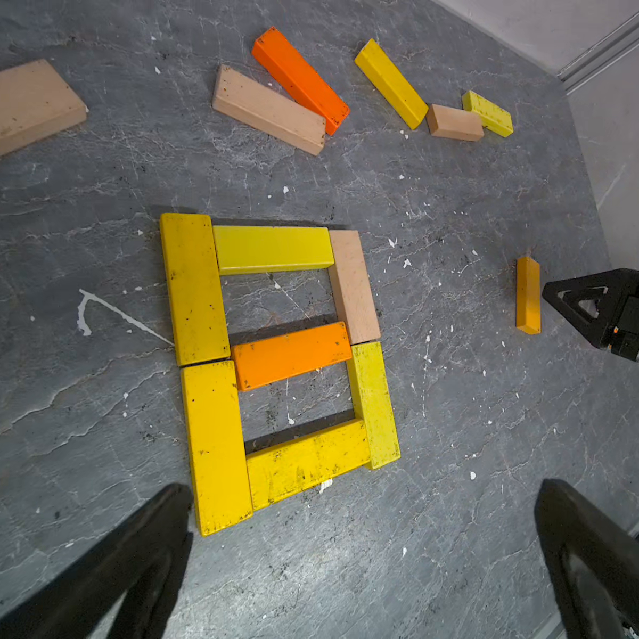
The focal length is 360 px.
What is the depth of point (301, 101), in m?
0.311
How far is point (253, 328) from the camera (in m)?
0.254
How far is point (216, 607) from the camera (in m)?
0.208
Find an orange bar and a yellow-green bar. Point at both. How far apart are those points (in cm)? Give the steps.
Orange bar: at (276, 54), depth ≈ 29.7 cm
Yellow-green bar: at (255, 249), depth ≈ 25.1 cm
Gap across the image ≈ 15.9 cm
Depth gap = 29.7 - 25.1 = 4.6 cm
Distance = √(gap across the image² + depth gap²) = √(15.9² + 4.6²) = 16.6 cm
